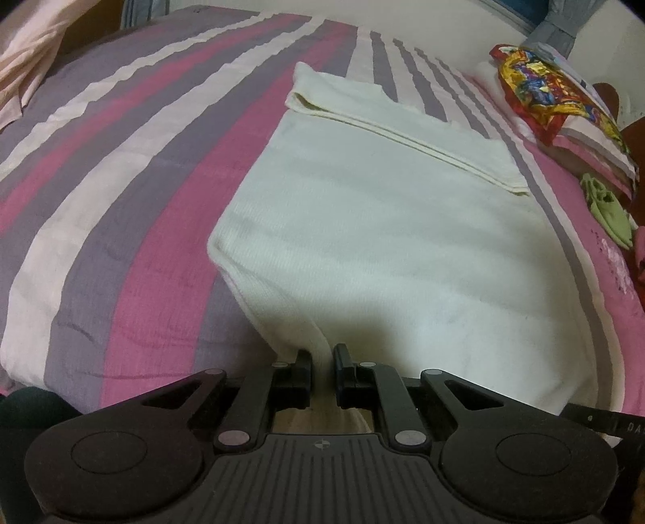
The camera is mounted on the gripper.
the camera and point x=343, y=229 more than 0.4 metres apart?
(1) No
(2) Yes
1
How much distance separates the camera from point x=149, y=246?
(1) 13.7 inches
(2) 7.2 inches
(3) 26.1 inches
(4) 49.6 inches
2
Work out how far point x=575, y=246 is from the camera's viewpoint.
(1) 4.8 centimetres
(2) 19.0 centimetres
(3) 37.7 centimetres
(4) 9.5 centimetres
3
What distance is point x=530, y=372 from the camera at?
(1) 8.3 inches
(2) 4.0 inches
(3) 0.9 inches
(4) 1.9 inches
1
